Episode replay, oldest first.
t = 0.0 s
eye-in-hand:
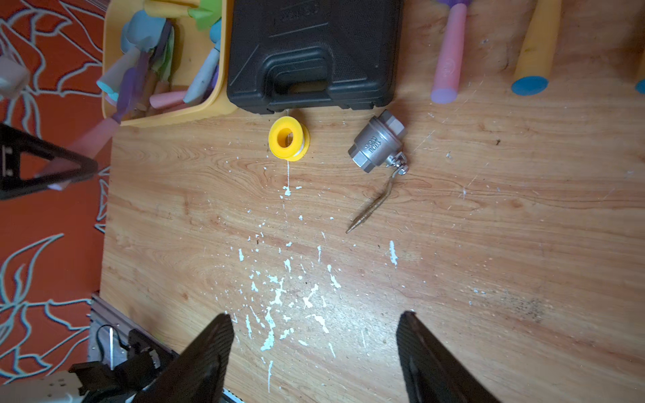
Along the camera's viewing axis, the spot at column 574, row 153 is 21.6 cm out.
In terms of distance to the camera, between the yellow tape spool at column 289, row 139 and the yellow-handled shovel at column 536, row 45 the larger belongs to the yellow tape spool.
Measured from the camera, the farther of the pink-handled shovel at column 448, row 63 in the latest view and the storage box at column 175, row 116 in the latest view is the storage box.
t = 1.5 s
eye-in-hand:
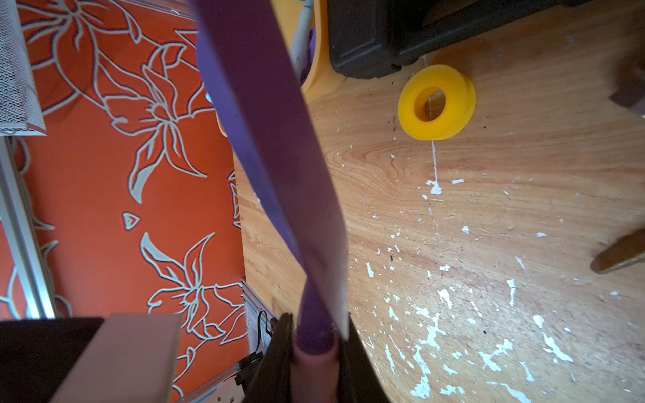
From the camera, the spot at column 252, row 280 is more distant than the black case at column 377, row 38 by 49.4 cm.
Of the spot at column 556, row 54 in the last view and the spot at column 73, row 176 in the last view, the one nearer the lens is the spot at column 556, row 54 in the last view.
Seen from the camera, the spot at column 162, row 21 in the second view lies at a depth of 55.8 cm.
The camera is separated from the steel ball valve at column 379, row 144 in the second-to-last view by 25.5 cm.
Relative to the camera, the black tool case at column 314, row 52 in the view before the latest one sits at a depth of 26.8 cm.
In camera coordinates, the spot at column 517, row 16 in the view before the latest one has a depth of 23.6 cm.
